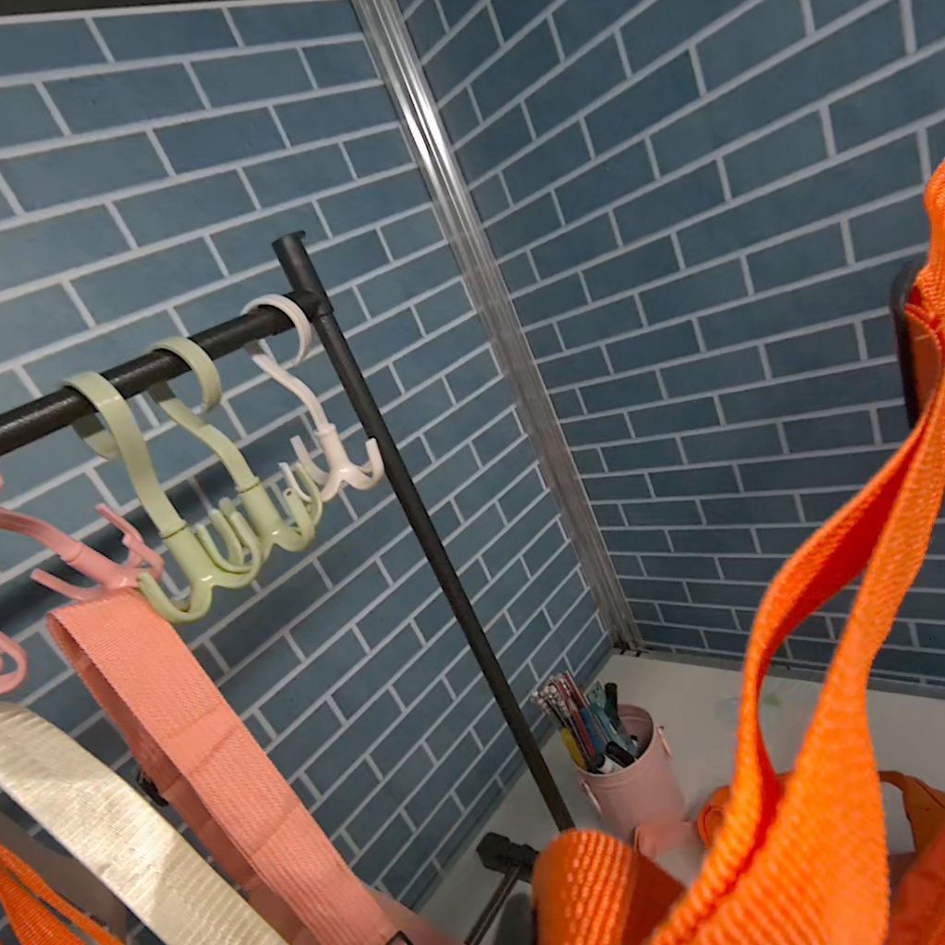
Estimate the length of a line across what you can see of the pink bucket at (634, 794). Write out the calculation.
Actual size: about 9.4 cm
Opposite edges: (582, 786), (672, 756)
Size in the image = sqrt((672 - 582)^2 + (786 - 756)^2) = 95 px
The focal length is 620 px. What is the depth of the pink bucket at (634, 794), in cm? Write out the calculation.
Distance = focal length * actual size / size in the image = 620 * 9.4 / 95 = 61.3 cm
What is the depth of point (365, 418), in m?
0.45
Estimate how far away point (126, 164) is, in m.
0.52
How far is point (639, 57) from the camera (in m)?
0.56
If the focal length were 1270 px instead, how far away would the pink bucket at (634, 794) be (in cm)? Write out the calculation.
Distance = focal length * actual size / size in the image = 1270 * 9.4 / 95 = 125.7 cm
